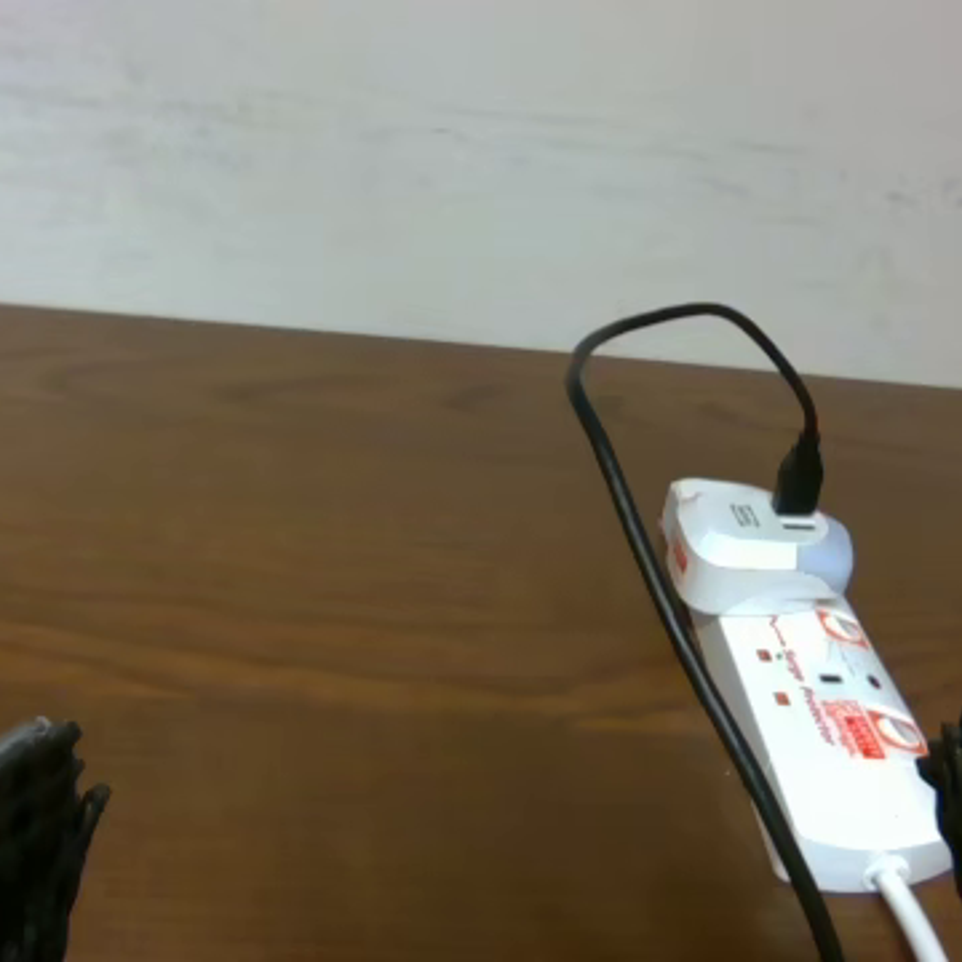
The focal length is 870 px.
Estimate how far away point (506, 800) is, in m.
0.29
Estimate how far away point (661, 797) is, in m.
0.30
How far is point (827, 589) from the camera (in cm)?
35.4
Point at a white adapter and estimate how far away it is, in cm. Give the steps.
Position in the image: (757, 562)
Endpoints: (730, 483), (890, 880)
Apparent span = sqrt((890 - 730)^2 + (880 - 483)^2) = 428 px
Real span ≈ 15.9 cm
Depth = focal length * real span / apparent span = 870 * 15.9 / 428 = 32.3 cm
